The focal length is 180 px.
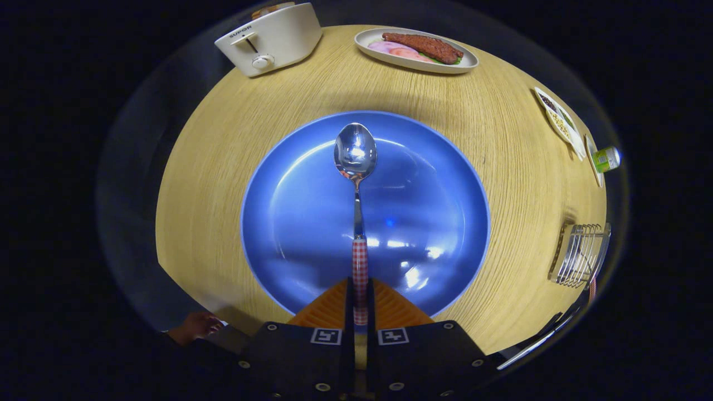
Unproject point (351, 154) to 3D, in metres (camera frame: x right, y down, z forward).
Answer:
(-0.008, -0.051, 0.146)

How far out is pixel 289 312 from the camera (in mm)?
128

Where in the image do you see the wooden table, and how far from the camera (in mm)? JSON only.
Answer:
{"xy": [223, 144], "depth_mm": 193}

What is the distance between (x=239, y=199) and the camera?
0.180 metres

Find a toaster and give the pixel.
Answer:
(272, 39)

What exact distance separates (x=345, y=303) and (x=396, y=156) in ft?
0.461

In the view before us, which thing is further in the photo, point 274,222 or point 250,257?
point 274,222

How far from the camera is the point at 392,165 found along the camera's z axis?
158mm

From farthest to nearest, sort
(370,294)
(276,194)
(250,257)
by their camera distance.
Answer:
1. (276,194)
2. (250,257)
3. (370,294)

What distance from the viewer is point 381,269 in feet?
0.496

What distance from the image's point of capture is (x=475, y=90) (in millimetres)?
171

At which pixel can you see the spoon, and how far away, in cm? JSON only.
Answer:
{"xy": [355, 161], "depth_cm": 14.7}

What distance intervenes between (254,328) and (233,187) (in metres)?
0.221

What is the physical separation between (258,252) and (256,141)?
0.151 m

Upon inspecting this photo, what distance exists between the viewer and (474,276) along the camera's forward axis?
0.382 ft

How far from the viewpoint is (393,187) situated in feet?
0.515

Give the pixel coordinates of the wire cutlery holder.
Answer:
[580, 253]

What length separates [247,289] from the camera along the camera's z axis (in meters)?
0.171

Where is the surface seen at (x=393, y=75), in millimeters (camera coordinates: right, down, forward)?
(45, -207, 182)

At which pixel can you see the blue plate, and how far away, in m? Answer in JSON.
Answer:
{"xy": [290, 223], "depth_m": 0.163}

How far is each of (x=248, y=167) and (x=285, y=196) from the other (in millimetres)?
76

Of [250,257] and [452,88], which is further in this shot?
[452,88]
